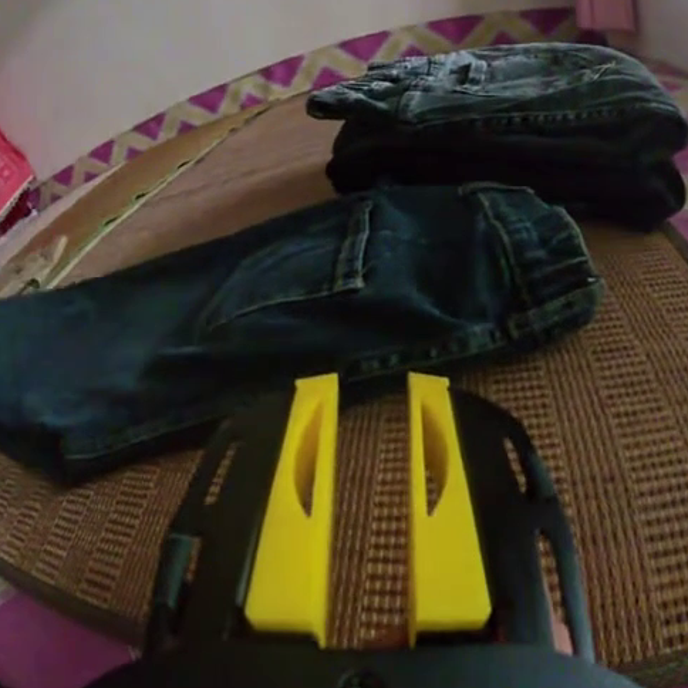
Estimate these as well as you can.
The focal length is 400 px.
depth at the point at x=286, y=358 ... 32.2 cm
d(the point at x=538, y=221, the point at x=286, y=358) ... 23.1 cm
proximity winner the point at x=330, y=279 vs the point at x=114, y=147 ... the point at x=330, y=279
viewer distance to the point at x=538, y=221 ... 29.5 cm
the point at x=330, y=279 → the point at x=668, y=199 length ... 39.4 cm
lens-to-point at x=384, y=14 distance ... 173.2 cm
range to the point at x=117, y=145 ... 233.0 cm
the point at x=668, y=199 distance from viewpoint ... 35.4 cm
